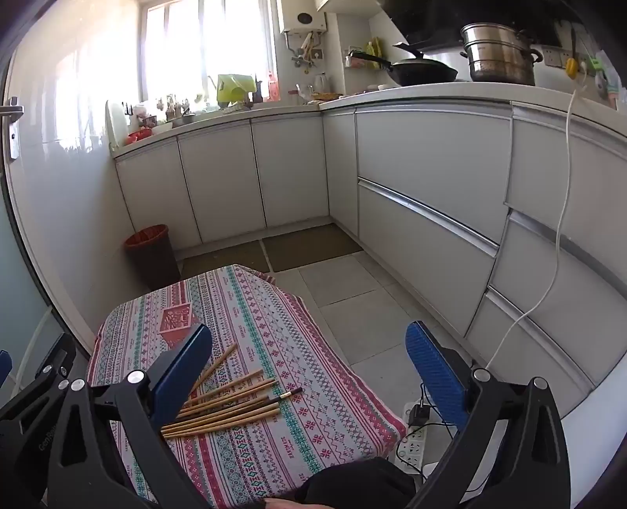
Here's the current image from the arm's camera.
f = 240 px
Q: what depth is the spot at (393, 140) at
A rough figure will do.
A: The depth is 71 cm.
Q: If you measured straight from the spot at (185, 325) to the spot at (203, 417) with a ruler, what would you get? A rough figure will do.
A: Approximately 18 cm.
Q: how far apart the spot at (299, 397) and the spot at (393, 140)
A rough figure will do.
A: I get 79 cm.
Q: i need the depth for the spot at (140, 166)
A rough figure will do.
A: The camera is 100 cm from the spot at (140, 166).
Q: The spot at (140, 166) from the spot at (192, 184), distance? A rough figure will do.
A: About 33 cm apart.
